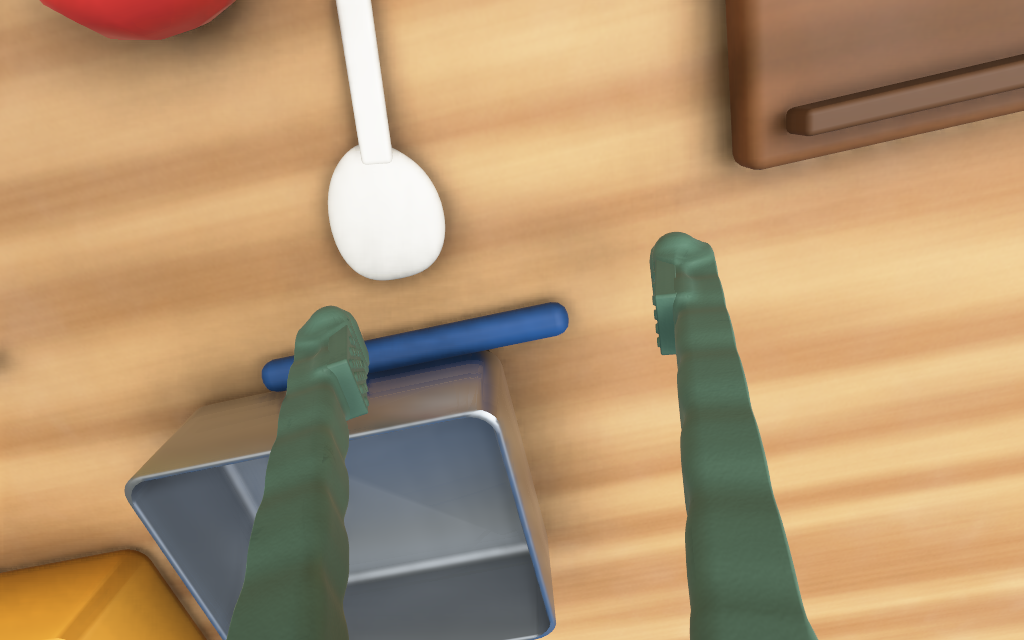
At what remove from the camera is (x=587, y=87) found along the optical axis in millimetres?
180

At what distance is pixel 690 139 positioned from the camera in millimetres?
187

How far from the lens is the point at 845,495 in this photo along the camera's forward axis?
0.257 m

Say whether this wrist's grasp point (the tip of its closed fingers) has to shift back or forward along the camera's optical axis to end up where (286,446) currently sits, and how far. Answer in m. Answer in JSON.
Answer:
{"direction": "back", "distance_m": 0.066}

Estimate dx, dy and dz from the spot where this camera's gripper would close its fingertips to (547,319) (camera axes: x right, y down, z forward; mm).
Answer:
(17, 6, 29)

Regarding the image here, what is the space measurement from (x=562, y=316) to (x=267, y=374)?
12.3cm

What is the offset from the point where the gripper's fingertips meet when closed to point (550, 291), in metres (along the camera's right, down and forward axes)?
(0.018, -0.006, 0.037)

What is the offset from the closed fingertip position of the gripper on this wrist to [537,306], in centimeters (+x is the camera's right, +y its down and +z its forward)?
(1.3, 0.0, 3.3)

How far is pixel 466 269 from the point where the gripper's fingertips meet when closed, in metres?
0.039

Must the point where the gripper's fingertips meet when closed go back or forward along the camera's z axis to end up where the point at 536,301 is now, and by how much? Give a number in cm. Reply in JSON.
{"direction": "forward", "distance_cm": 3.8}

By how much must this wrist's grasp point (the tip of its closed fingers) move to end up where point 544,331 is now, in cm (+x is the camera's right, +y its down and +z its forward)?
(1.6, 1.0, 3.0)

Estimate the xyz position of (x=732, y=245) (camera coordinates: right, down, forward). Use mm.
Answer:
(87, -29, 204)

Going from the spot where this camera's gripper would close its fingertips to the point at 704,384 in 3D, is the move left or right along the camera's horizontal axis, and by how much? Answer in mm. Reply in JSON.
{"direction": "right", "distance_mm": 39}

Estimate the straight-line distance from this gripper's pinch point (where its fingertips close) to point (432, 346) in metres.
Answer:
0.047

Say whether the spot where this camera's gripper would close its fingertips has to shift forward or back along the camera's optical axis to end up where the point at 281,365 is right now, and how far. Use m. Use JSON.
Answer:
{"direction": "forward", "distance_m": 0.038}

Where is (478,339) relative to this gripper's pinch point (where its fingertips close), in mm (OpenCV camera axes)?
(-11, 14, 31)

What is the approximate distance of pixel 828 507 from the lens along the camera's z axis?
260 millimetres

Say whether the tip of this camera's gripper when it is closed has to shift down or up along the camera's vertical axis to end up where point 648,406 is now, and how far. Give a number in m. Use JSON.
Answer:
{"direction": "down", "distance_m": 0.045}
